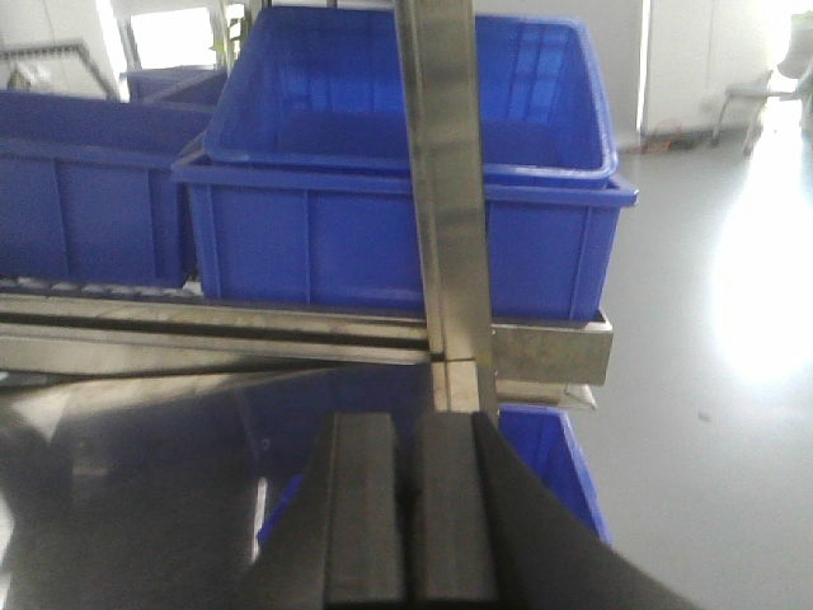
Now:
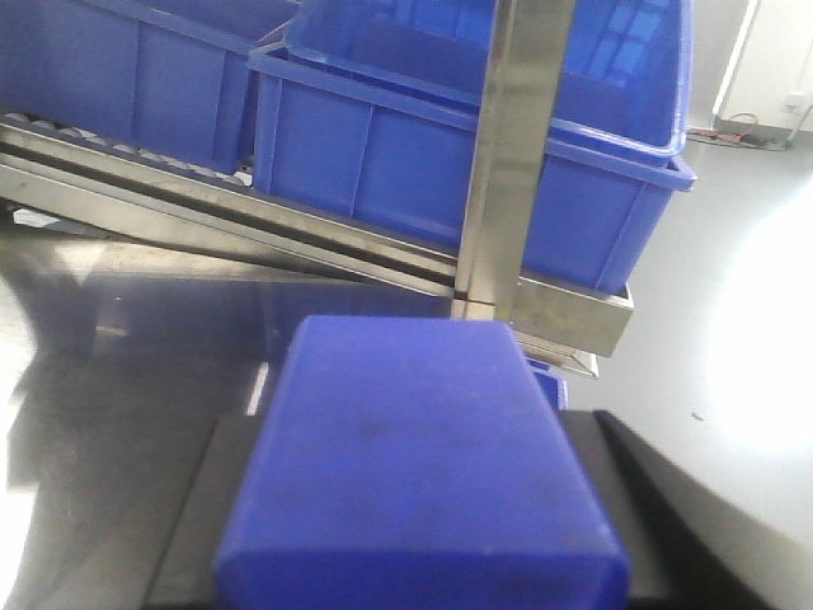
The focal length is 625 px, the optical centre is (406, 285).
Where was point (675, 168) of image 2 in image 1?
[615, 186]
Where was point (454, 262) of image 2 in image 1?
[423, 325]
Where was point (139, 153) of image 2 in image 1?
[80, 287]
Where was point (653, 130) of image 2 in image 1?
[585, 155]
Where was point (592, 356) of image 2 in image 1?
[585, 387]
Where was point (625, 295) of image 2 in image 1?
[601, 319]
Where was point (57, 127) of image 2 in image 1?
out of view
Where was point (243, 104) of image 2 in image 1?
[178, 217]
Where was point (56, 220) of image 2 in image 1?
[6, 375]
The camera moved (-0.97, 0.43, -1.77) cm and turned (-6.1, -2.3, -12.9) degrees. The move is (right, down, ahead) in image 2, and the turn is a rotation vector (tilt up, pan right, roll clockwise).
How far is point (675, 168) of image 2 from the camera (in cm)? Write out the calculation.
Same point in image 1: (615, 186)
Lens distortion: small
Corrected for the turn = (615, 186) rotated by (6.1, 2.3, 12.9) degrees = (673, 169)
Shift in x = 673 - 675 = -2 px, too small to triangulate
Depth ≈ 60.9 cm
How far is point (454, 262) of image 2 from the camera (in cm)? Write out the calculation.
Same point in image 1: (423, 325)
Lens distortion: small
Corrected for the turn = (423, 325) rotated by (6.1, 2.3, 12.9) degrees = (446, 265)
Shift in x = 446 - 454 = -8 px, too small to triangulate
Depth ≈ 66.4 cm
